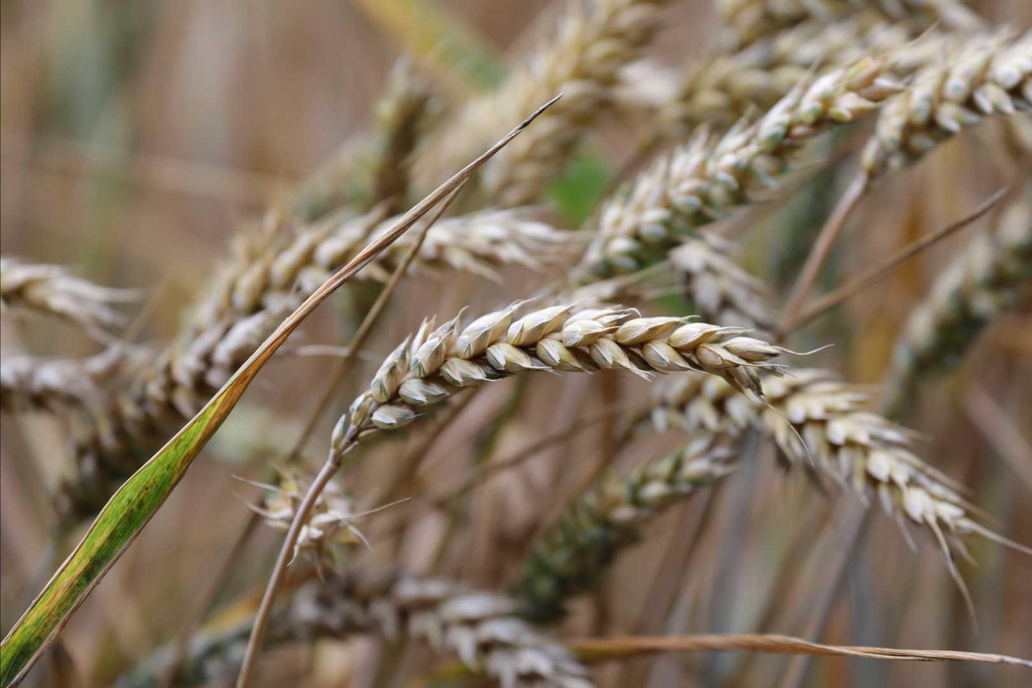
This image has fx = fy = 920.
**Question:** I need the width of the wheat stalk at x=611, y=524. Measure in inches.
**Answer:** about 0.6 in

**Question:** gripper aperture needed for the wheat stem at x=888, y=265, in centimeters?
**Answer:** about 0.3 cm

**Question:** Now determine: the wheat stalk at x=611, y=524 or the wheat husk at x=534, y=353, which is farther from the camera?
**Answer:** the wheat stalk

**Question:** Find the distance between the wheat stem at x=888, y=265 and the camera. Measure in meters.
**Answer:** about 0.209 m

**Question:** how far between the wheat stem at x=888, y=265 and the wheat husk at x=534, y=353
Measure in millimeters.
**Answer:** about 100 mm

